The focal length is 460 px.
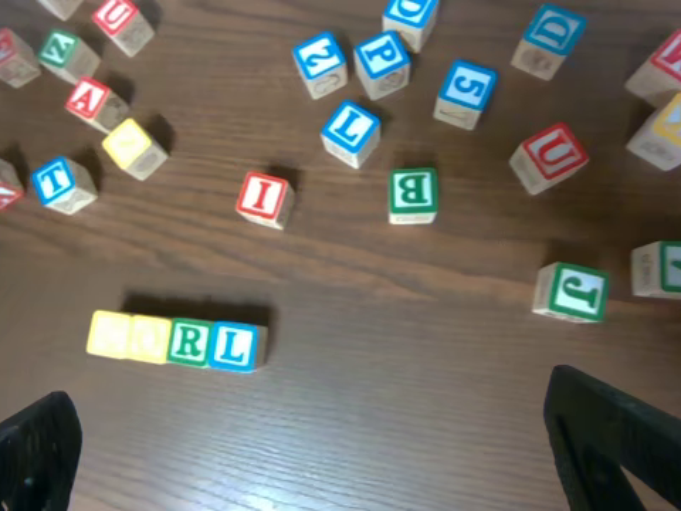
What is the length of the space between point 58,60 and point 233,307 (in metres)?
0.25

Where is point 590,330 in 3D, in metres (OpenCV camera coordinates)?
(0.159, 0.048, 0.310)

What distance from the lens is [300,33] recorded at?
365 millimetres

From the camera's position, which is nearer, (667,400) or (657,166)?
(667,400)

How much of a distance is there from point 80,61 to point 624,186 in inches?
16.56

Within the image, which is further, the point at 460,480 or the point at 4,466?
the point at 460,480

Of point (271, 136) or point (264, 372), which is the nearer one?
point (264, 372)

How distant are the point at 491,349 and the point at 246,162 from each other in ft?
0.72

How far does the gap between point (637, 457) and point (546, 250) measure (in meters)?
0.26

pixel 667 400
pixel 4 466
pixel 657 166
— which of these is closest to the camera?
pixel 4 466

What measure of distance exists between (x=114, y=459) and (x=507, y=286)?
305 mm

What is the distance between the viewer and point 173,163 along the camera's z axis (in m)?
0.36

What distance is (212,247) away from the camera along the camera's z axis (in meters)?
0.34

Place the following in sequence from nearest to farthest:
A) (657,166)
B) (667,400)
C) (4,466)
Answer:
(4,466), (667,400), (657,166)

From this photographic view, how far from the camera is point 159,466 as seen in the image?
318mm

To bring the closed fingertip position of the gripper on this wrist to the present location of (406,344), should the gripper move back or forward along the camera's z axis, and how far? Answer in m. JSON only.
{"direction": "forward", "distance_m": 0.223}

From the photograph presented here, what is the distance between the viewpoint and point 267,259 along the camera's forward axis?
0.34 meters

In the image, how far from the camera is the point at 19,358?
0.34m

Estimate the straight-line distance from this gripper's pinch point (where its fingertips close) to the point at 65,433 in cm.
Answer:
4.6

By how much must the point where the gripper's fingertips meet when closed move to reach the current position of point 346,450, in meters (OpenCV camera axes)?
(0.013, 0.096, 0.215)

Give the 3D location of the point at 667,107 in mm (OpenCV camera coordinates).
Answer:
(199, -91, 299)

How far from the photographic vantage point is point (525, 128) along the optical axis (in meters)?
0.34

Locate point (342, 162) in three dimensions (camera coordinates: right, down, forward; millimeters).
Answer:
(1, -69, 343)

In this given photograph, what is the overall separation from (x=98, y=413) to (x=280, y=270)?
0.17 m

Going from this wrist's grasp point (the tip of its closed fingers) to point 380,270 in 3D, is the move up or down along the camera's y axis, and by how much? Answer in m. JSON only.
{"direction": "up", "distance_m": 0.024}

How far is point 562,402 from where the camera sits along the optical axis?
0.09 m

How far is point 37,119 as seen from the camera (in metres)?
0.38
